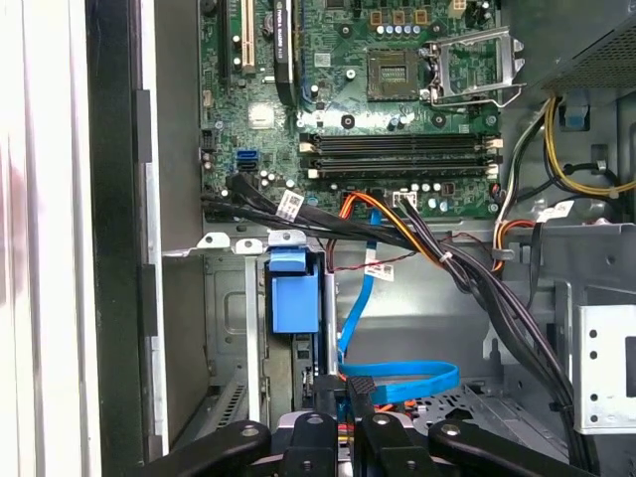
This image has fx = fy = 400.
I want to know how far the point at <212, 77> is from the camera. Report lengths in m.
0.320 m
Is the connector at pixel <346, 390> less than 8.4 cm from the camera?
No
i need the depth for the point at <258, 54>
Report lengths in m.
0.317 m
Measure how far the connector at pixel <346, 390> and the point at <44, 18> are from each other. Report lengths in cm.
39.9 cm
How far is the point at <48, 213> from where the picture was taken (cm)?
34.1 cm
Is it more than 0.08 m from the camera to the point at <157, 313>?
Yes
